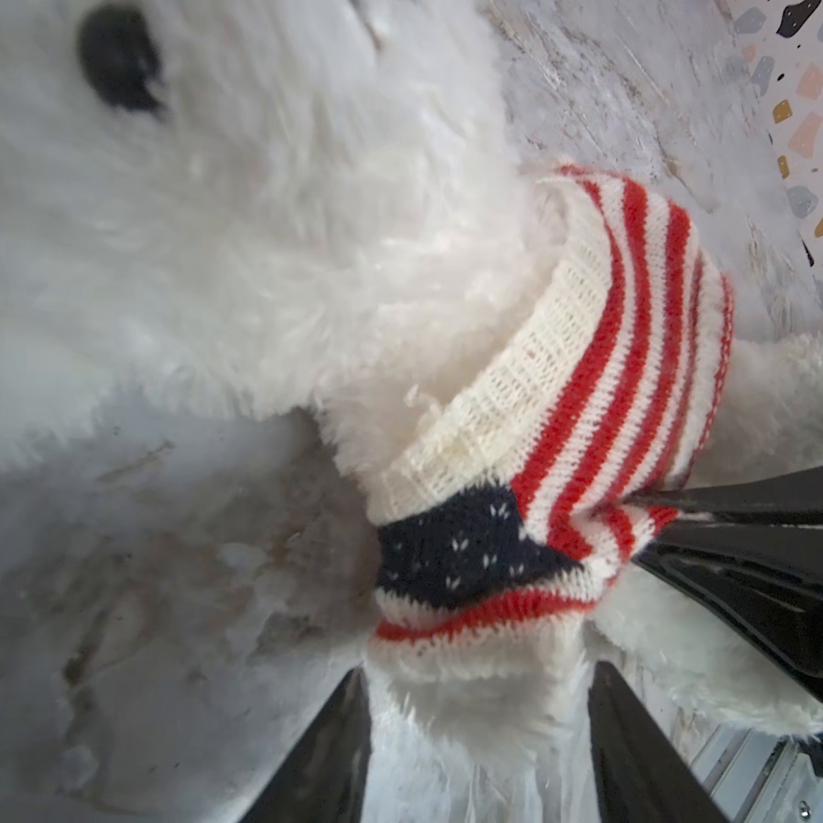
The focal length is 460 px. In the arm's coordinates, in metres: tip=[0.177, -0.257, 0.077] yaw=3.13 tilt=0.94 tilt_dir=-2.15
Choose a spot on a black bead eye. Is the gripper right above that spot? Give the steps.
Black bead eye: pixel (114, 46)
Spot straight below the gripper: (454, 694)
Error right in the picture ~ -0.073 m
Error up in the picture ~ 0.085 m
Picture right, in the arm's axes = (cos(yaw), sin(yaw)) = (cos(3.13), sin(3.13)) = (-1.000, 0.012)
Picture up, in the arm's axes = (-sin(yaw), cos(yaw)) = (-0.012, -1.000)
Move = error right * picture right + error up * picture up = -0.073 * (-1.000, 0.012) + 0.085 * (-0.012, -1.000) = (0.072, -0.086) m
Target = tip + move = (0.177, -0.257) + (0.072, -0.086) = (0.249, -0.343) m
Length of the move = sqrt(0.072**2 + (-0.086)**2) = 0.112 m
Lined up (within 0.02 m)? 0.112 >= 0.02, so no
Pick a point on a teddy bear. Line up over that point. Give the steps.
Teddy bear: pixel (215, 207)
Spot straight below the gripper: (454, 694)
Error right in the picture ~ -0.058 m
Error up in the picture ~ 0.074 m
Picture right, in the arm's axes = (cos(yaw), sin(yaw)) = (cos(3.13), sin(3.13)) = (-1.000, 0.012)
Picture up, in the arm's axes = (-sin(yaw), cos(yaw)) = (-0.012, -1.000)
Move = error right * picture right + error up * picture up = -0.058 * (-1.000, 0.012) + 0.074 * (-0.012, -1.000) = (0.057, -0.075) m
Target = tip + move = (0.177, -0.257) + (0.057, -0.075) = (0.234, -0.332) m
Length of the move = sqrt(0.057**2 + (-0.075)**2) = 0.094 m
Lined up before the move (within 0.02 m)? 0.094 >= 0.02, so no
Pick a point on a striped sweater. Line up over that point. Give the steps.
Striped sweater: pixel (512, 533)
Spot straight below the gripper: (454, 694)
Error right in the picture ~ 0.010 m
Error up in the picture ~ 0.031 m
Picture right, in the arm's axes = (cos(yaw), sin(yaw)) = (cos(3.13), sin(3.13)) = (-1.000, 0.012)
Picture up, in the arm's axes = (-sin(yaw), cos(yaw)) = (-0.012, -1.000)
Move = error right * picture right + error up * picture up = 0.010 * (-1.000, 0.012) + 0.031 * (-0.012, -1.000) = (-0.010, -0.031) m
Target = tip + move = (0.177, -0.257) + (-0.010, -0.031) = (0.167, -0.288) m
Length of the move = sqrt((-0.010)**2 + (-0.031)**2) = 0.033 m
Lined up before the move (within 0.02 m)? 0.033 >= 0.02, so no
